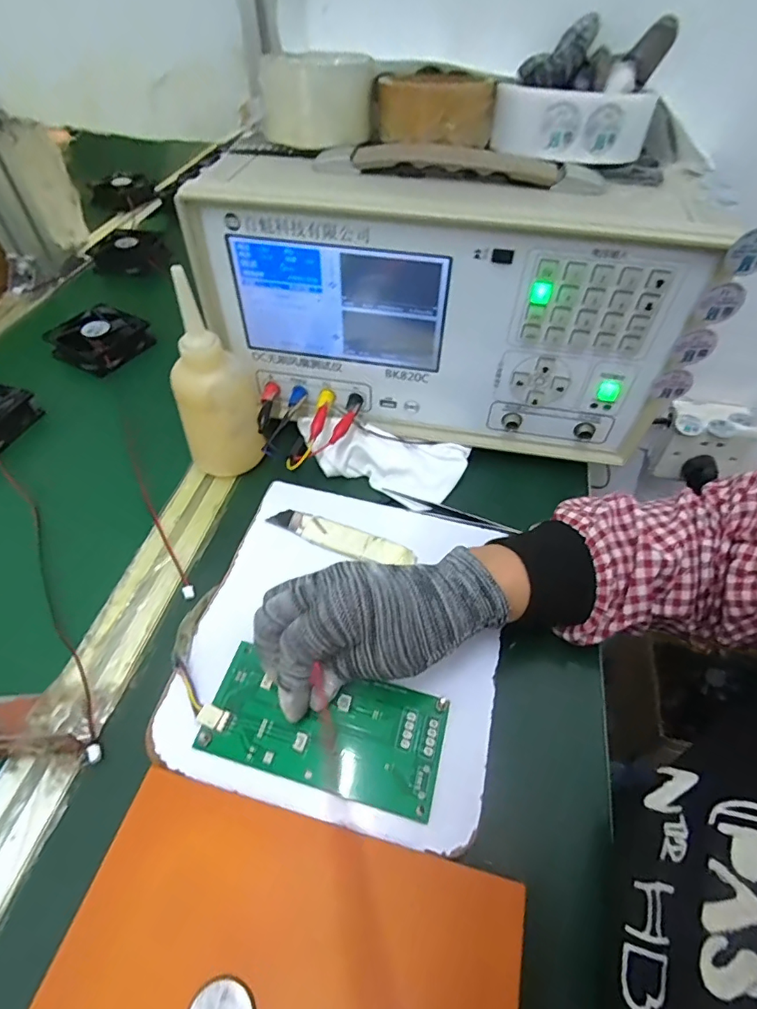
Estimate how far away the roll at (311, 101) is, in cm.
37.0
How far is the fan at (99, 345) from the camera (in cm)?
54.3
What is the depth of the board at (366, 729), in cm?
28.5
